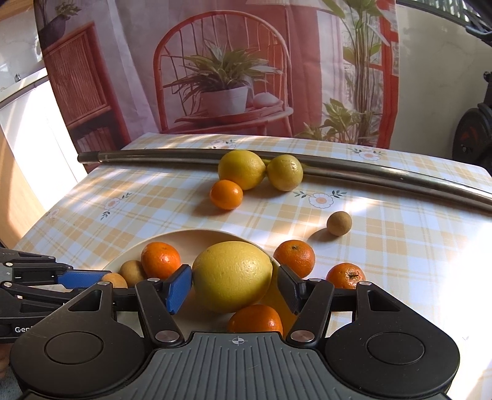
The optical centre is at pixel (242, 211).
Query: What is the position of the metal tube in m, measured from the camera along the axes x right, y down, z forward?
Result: (0.199, -0.054, 0.257)
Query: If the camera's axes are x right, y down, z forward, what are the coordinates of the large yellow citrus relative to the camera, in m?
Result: (-0.002, 0.033, 0.122)
